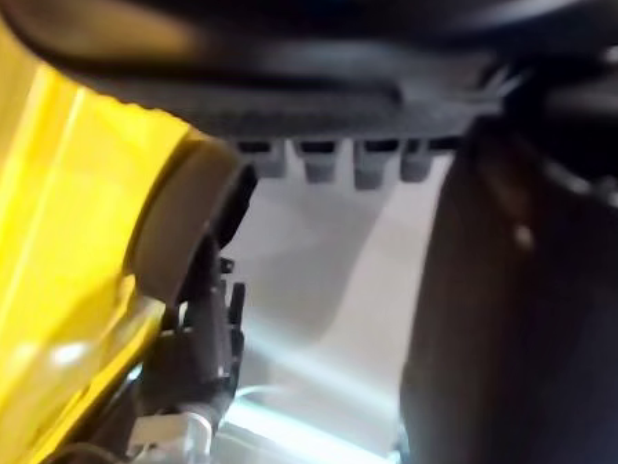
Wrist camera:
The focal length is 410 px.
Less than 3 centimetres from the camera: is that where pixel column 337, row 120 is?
No
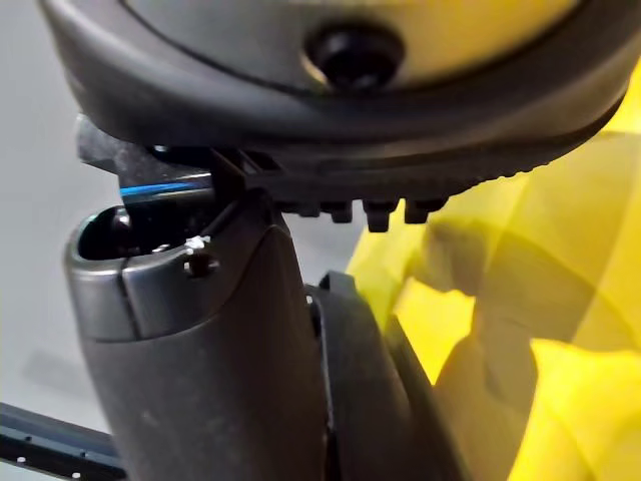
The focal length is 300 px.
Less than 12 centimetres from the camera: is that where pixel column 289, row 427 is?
Yes
